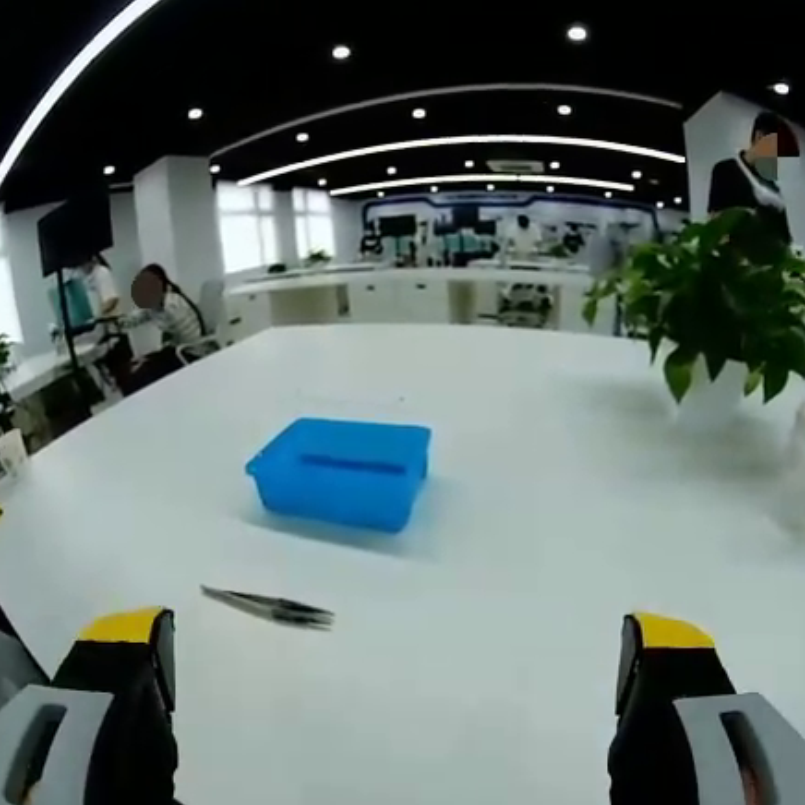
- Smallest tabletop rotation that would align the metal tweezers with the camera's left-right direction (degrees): 15
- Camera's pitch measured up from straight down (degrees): 67
